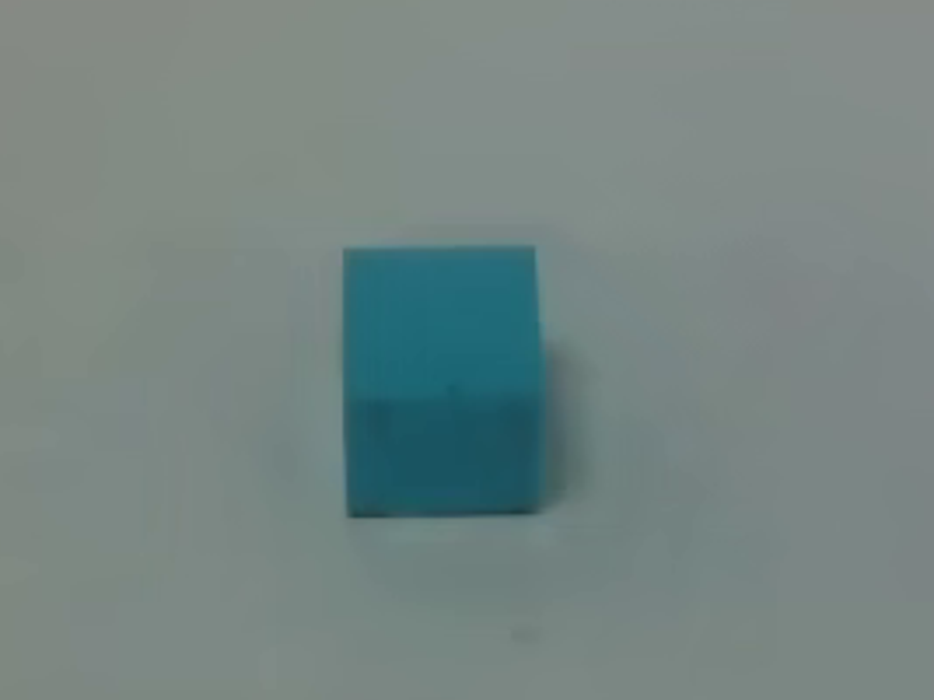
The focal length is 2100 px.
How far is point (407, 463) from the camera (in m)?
0.406
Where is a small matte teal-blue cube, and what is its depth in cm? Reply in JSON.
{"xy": [439, 320], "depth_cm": 40.3}
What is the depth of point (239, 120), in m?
0.493
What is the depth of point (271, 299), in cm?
45.6
